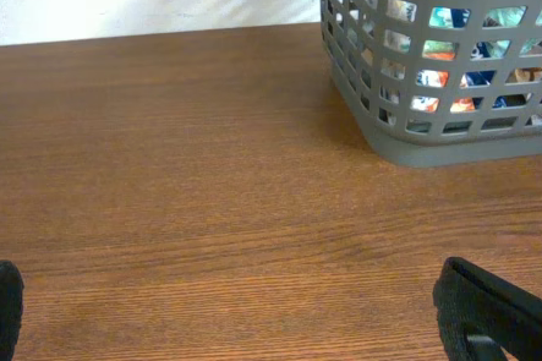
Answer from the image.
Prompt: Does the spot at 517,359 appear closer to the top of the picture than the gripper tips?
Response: no

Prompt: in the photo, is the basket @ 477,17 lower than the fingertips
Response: no

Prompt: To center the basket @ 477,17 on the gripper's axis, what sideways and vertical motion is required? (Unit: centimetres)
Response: 14.5 centimetres to the right, 3.4 centimetres up

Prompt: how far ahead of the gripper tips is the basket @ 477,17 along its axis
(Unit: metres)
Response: 0.181 metres

